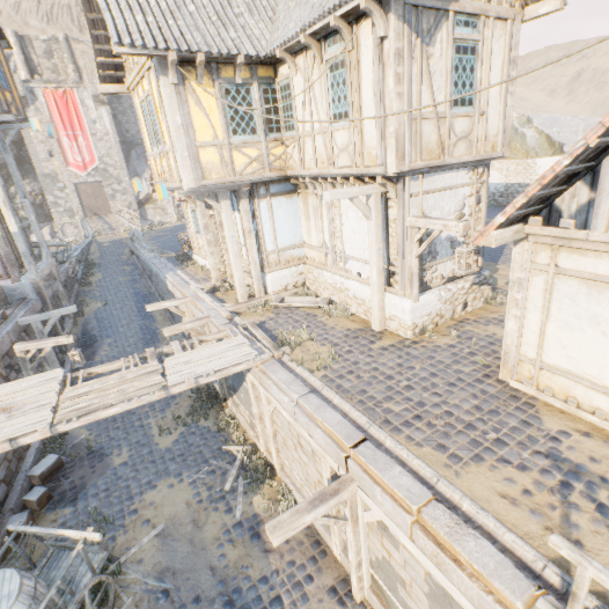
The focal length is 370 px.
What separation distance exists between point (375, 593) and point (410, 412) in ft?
11.0

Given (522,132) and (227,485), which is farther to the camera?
(522,132)

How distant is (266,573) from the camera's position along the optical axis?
7.58m

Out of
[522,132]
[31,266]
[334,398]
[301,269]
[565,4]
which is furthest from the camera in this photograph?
[522,132]

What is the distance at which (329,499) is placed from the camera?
555 centimetres

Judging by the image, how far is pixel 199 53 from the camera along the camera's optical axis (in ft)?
29.4

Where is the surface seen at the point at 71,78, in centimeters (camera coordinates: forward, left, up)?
(4237, 2530, 2463)

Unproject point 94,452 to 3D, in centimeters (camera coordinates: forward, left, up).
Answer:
(1178, 646, -458)

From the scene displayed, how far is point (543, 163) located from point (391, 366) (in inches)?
860

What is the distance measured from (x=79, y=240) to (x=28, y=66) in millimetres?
29115

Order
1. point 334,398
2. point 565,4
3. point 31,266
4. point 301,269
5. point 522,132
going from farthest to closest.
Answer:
point 522,132 → point 31,266 → point 301,269 → point 565,4 → point 334,398

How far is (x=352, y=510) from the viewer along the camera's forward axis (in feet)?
19.6

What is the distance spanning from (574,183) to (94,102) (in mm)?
51901

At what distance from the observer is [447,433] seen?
6065 mm

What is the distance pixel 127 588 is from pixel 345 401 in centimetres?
595

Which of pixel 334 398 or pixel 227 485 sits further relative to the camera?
pixel 227 485

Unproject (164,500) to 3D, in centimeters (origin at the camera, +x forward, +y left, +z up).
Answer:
(967, 356, -505)

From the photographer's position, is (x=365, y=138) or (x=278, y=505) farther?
(x=278, y=505)

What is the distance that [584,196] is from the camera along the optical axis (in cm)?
506

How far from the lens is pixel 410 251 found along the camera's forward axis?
861cm

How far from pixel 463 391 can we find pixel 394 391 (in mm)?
1332

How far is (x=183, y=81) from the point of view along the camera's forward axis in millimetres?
9413

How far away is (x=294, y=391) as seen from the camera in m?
7.50
